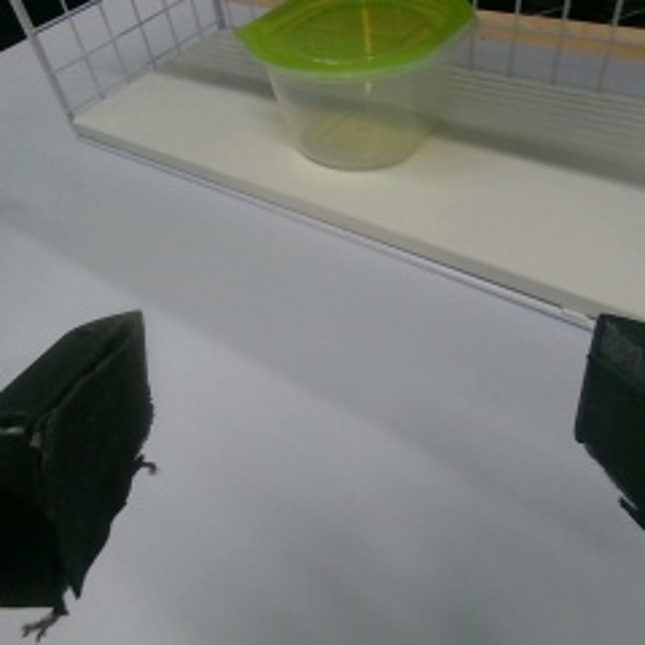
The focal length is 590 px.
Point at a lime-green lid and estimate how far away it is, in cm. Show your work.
Pixel: (315, 36)
Edge pixels: (243, 37), (447, 37)
Span in pixels = 447 - 243 = 204 px
Real span ≈ 9.7 cm
Depth = focal length × real span / span in pixels = 590 × 9.7 / 204 = 28.1 cm
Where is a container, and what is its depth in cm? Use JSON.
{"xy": [356, 55], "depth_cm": 25.6}
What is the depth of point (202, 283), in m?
0.281
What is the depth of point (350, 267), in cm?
27.5
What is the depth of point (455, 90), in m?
0.344
